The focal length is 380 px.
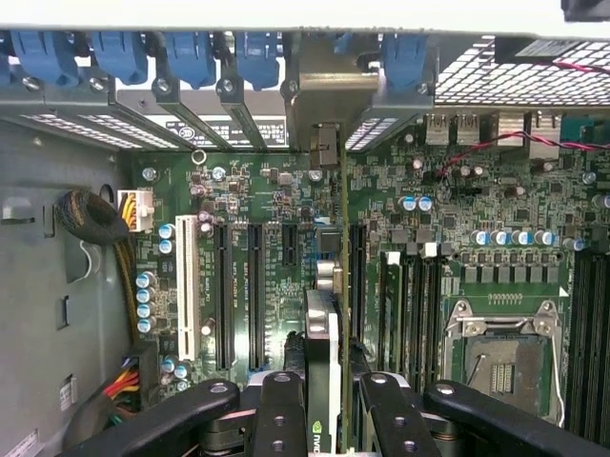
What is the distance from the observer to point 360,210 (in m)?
0.231

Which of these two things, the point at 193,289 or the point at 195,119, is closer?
the point at 195,119

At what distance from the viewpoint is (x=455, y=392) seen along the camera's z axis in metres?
0.099

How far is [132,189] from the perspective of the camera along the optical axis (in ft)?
0.741

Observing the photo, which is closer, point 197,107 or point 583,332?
point 197,107

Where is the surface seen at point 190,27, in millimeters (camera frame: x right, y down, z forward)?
(-24, -43, 78)

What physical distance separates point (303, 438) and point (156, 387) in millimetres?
180

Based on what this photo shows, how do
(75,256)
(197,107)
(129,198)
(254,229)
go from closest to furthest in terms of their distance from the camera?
(197,107), (75,256), (129,198), (254,229)

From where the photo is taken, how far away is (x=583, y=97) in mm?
179

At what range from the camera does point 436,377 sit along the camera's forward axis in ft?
0.779

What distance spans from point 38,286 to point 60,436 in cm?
7.2

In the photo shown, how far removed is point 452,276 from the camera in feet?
0.769

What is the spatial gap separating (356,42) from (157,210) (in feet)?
0.535

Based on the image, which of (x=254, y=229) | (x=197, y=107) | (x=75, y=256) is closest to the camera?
(x=197, y=107)

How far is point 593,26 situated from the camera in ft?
0.260

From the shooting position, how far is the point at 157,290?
0.230m

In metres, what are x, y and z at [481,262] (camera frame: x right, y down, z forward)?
(0.111, 0.018, 0.234)

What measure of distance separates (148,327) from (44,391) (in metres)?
0.068

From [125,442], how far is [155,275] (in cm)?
16.3

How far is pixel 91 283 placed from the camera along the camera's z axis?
0.195 metres

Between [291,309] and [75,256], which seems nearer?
[75,256]

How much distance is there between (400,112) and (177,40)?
0.072 metres

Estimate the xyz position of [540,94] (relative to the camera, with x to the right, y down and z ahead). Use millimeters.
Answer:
(112, -65, 175)
